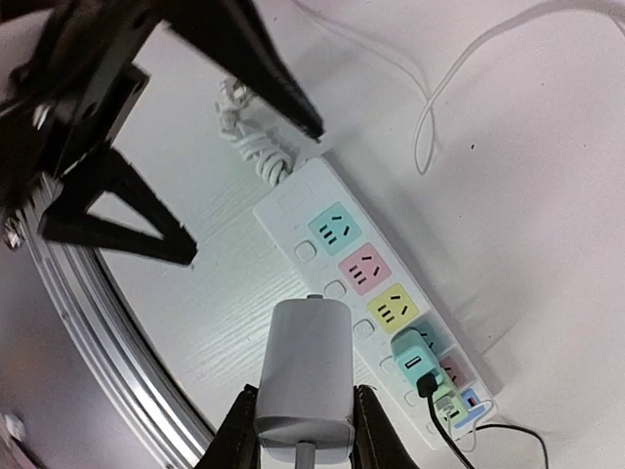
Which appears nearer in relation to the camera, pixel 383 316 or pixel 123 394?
pixel 383 316

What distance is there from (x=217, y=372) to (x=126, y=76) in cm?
30.7

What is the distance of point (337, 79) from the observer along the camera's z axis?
1.000 ft

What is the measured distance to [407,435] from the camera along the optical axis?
11.82 inches

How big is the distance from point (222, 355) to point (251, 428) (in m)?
0.276

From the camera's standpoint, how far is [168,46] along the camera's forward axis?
33.9cm

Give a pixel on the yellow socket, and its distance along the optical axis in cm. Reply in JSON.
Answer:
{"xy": [394, 309], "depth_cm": 27.2}

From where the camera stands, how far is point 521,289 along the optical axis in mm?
278

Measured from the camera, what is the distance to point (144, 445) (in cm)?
34.7

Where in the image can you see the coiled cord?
(259, 155)

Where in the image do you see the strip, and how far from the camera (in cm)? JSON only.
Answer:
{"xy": [292, 210], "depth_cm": 28.5}

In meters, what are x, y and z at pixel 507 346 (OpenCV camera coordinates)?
(0.201, 0.111, 0.281)

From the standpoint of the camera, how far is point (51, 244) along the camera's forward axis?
368mm

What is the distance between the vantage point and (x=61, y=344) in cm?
37.2

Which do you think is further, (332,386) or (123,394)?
(123,394)

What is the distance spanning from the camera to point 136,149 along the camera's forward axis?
34.8cm

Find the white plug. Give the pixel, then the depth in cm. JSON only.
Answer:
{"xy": [306, 352], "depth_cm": 9.0}

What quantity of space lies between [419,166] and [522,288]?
158 millimetres

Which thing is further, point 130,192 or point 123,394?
point 123,394

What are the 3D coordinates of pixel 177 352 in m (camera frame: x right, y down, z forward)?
(-0.145, 0.132, 0.346)

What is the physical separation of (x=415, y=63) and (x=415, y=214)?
0.150 metres
